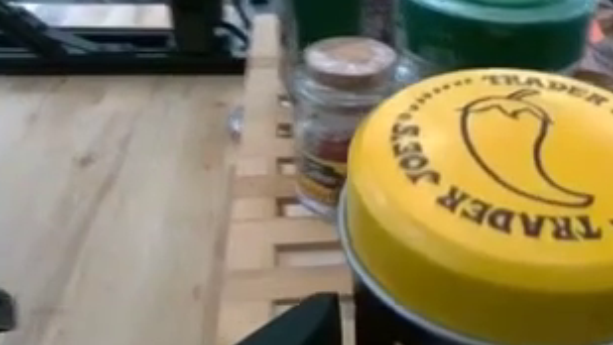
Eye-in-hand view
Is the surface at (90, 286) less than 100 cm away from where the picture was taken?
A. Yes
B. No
A
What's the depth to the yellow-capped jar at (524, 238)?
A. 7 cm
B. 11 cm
A
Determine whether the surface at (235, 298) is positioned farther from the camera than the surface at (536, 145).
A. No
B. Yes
B
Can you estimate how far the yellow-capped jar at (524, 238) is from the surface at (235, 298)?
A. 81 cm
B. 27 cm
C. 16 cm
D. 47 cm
C
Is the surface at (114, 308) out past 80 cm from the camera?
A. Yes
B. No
B
